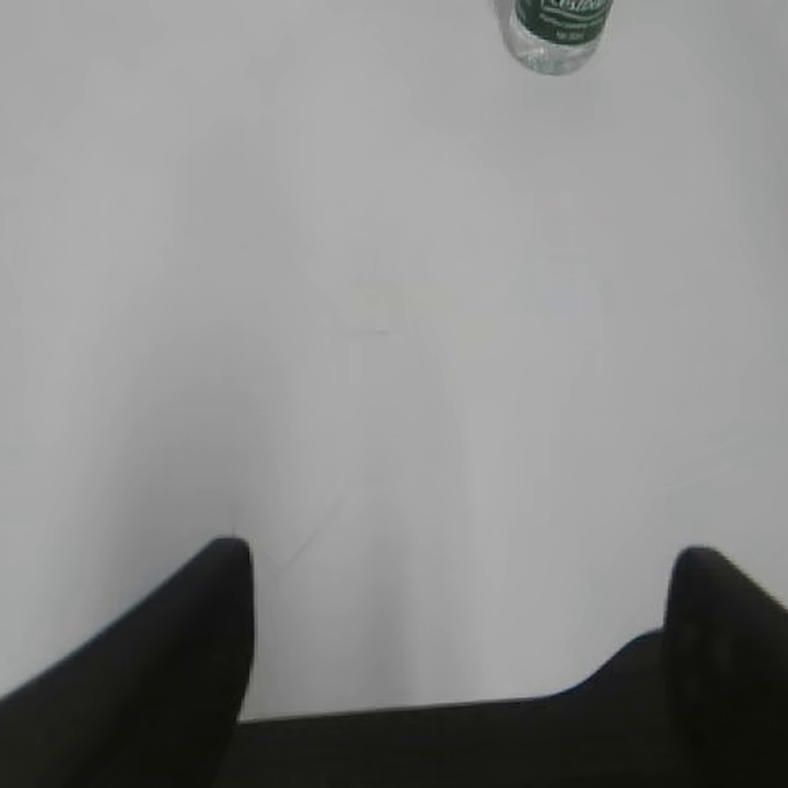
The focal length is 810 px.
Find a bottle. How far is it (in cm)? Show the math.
Position in the image: (555, 33)
Edges: (508, 37), (600, 37)
Size in the image = 600 − 508 = 92 px
Real size ≈ 5.8 cm
Depth = focal length × real size ÷ size in the image = 810 × 5.8 ÷ 92 = 51.1 cm
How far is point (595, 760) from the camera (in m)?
0.33
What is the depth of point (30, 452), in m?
0.37
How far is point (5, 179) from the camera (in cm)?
43.9
